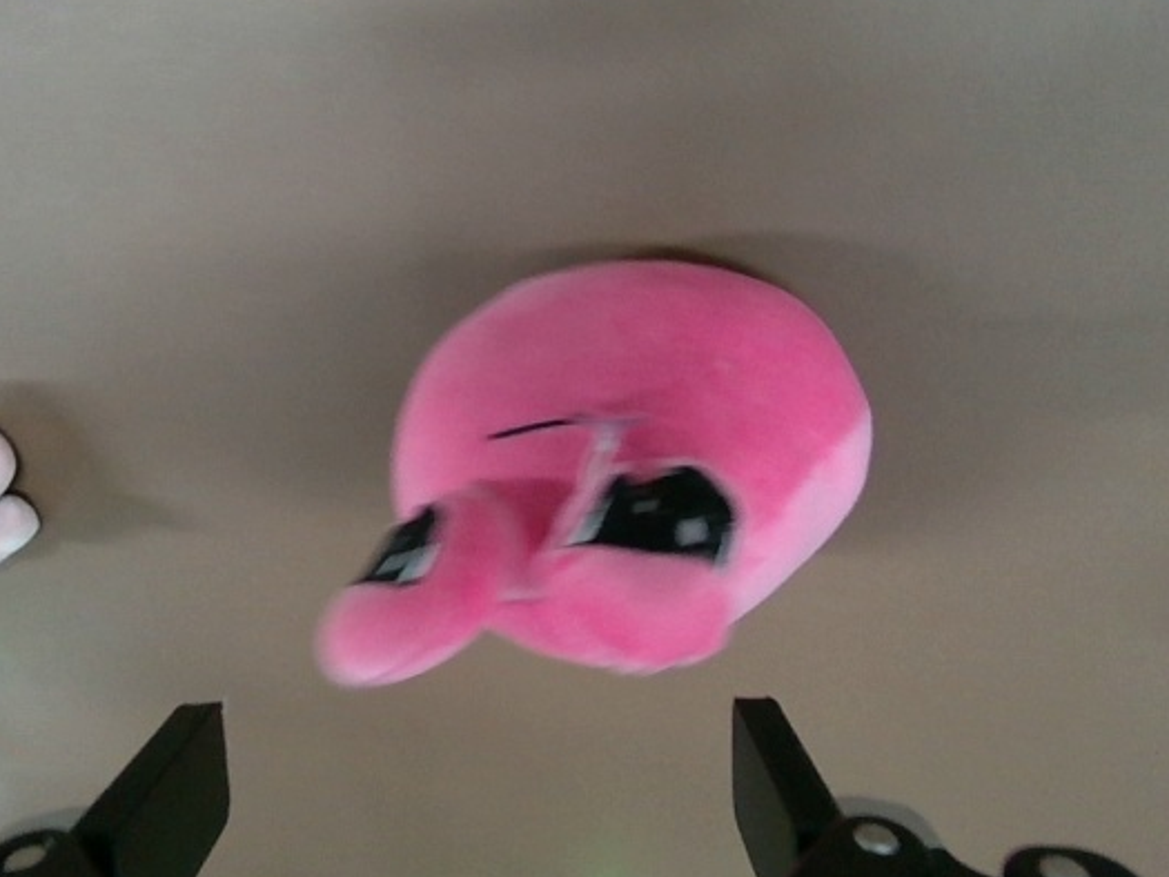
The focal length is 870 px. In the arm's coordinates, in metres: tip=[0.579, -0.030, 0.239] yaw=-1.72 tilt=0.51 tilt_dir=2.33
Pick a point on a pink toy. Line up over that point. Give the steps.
Pink toy: at (633, 441)
Spot straight below the gripper: (593, 478)
Gap right in the image ~ 0.006 m
Gap up in the image ~ -0.001 m
Image right, in the arm's axes = (cos(yaw), sin(yaw)) = (cos(-1.72), sin(-1.72)) = (-0.149, -0.989)
Image up, in the arm's axes = (-sin(yaw), cos(yaw)) = (0.989, -0.149)
Move = gap right * image right + gap up * image up = 0.006 * (-0.149, -0.989) + (-0.001) * (0.989, -0.149) = (-0.002, -0.006) m
Goal = tip + move = (0.579, -0.030) + (-0.002, -0.006) = (0.577, -0.036) m
Distance to move = sqrt((-0.002)**2 + (-0.006)**2) = 0.006 m
Lined up before moving (within 0.02 m)? 0.006 < 0.02, so yes
